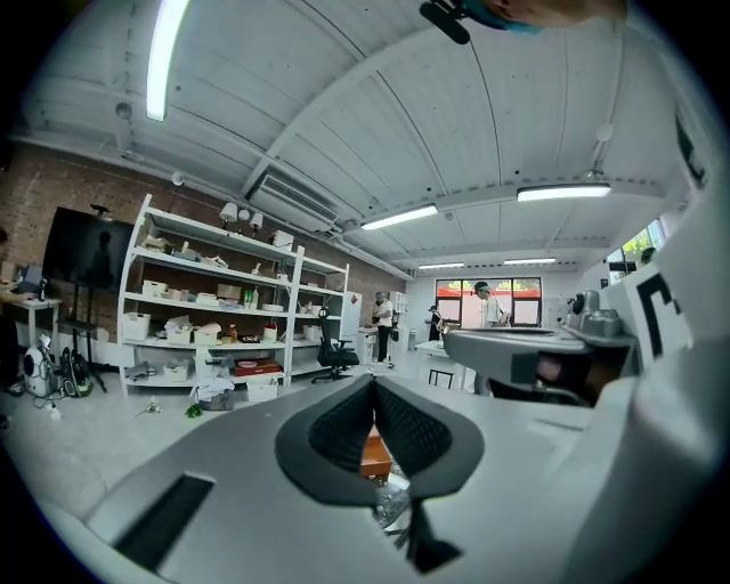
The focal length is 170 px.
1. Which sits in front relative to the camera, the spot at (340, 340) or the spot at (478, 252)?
The spot at (340, 340)
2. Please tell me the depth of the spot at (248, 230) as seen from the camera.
2.20m
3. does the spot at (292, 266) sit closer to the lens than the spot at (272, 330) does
No
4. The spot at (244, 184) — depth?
1.91m
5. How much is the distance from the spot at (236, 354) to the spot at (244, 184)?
2.43m
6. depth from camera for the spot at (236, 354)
2.05m
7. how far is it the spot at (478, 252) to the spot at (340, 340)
3.34m
